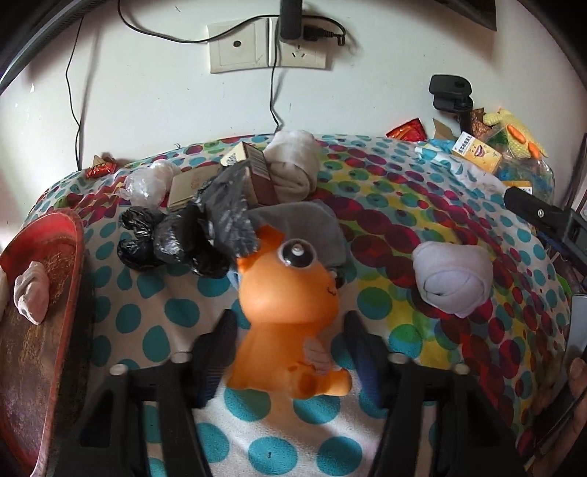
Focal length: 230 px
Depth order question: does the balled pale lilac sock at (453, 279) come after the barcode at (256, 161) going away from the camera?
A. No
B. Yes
A. No
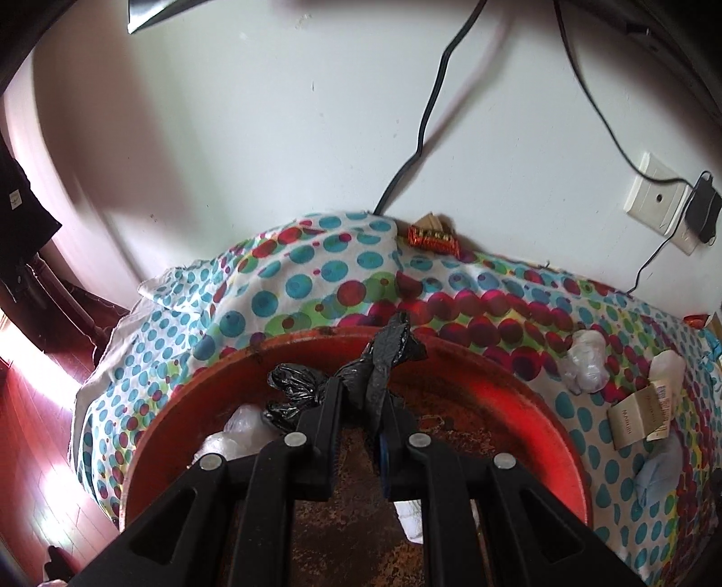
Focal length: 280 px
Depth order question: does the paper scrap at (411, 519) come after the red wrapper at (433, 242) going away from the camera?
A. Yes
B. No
B. No
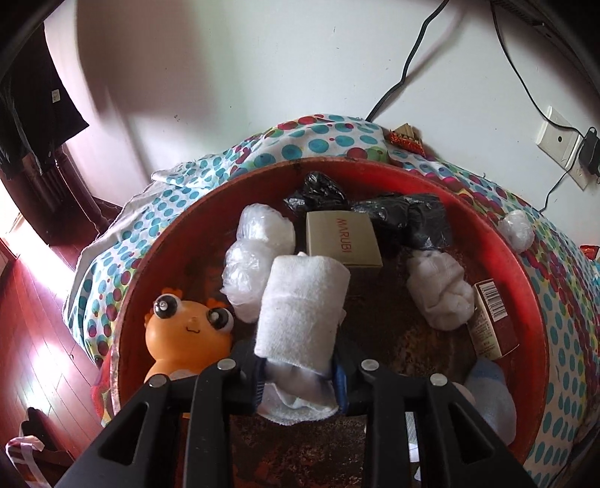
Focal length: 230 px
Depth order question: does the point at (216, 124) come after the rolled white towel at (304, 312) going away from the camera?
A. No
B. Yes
B. Yes
